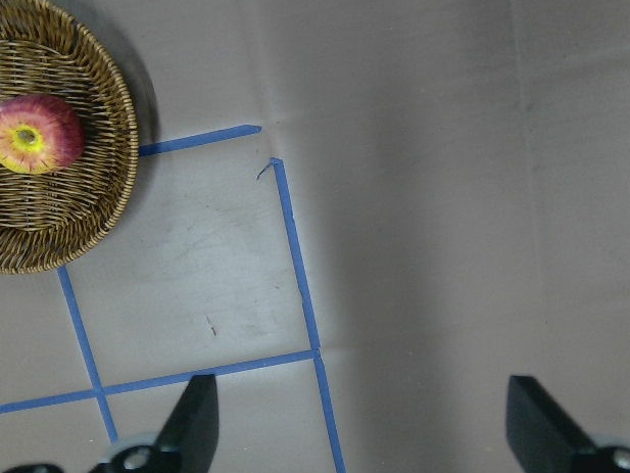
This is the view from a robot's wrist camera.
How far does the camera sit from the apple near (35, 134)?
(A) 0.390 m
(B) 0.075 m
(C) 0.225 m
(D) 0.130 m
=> A
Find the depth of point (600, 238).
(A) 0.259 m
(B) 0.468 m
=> B
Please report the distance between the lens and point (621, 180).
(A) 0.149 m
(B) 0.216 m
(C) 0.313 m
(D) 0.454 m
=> D
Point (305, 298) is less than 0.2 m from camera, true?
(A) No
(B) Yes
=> A
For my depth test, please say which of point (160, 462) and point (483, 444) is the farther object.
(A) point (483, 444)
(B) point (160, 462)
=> A
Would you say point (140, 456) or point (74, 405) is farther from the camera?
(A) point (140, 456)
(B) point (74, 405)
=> B
